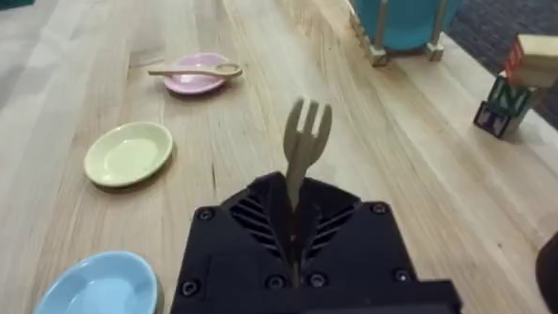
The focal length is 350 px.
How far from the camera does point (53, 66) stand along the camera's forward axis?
437 mm

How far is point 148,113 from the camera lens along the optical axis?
1.195 ft

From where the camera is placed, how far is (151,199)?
0.29 m

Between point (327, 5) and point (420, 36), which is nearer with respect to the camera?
point (420, 36)

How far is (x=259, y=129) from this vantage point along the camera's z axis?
1.107ft

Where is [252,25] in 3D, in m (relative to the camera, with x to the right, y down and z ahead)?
(-0.037, -0.181, 0.473)

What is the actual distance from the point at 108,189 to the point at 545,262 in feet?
1.08

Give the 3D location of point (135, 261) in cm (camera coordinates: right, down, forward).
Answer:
(-9.9, 7.2, 24.4)

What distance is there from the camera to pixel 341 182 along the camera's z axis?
28.8 cm

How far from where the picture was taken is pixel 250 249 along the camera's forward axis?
12.4cm

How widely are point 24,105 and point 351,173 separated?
0.36m

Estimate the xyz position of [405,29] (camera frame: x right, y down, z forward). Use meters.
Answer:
(0.141, -0.142, 0.379)

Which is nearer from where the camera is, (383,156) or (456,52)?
(383,156)

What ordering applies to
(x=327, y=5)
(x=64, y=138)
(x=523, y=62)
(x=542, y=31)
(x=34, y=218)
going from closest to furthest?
(x=523, y=62), (x=34, y=218), (x=64, y=138), (x=327, y=5), (x=542, y=31)

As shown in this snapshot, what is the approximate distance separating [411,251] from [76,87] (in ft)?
1.29

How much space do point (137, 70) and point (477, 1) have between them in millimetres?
2262

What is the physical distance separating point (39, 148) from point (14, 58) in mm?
201

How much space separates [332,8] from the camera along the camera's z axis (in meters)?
0.49

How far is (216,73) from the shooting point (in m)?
0.38

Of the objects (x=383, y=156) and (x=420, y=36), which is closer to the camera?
(x=383, y=156)

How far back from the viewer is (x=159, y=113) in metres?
0.36

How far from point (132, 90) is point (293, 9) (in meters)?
0.25

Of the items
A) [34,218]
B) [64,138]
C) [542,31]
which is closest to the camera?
[34,218]
